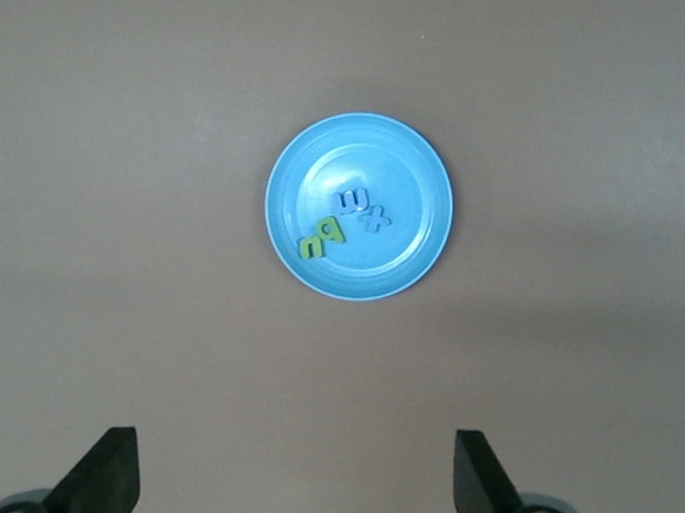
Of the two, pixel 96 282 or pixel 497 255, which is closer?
pixel 497 255

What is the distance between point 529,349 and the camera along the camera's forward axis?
1.966ft

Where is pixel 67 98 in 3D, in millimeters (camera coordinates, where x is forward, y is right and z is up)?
(611, -320, 183)

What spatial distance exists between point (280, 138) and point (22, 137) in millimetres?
312

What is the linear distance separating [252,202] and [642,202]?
1.372ft

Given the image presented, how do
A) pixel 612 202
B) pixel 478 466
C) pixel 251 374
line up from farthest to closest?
1. pixel 251 374
2. pixel 612 202
3. pixel 478 466

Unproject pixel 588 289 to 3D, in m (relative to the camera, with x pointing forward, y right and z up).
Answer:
(0.584, 0.266, -0.036)

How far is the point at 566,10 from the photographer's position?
547 millimetres

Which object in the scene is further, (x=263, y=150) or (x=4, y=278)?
(x=4, y=278)

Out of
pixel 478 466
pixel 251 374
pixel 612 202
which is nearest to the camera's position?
pixel 478 466

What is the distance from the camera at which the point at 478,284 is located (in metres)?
0.594

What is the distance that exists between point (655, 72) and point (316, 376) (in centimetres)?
48.5

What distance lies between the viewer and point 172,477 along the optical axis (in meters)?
0.666

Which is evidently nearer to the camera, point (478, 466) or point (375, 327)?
point (478, 466)

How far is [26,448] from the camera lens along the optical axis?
0.681m

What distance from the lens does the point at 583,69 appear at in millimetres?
553

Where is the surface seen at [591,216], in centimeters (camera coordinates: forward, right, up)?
(57.3, 26.4, 4.3)

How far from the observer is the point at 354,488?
643 mm

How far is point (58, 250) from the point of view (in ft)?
2.094

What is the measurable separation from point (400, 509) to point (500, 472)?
0.575 meters

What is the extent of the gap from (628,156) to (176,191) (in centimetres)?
49.2

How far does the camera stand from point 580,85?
1.822ft

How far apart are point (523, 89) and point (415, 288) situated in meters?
0.239
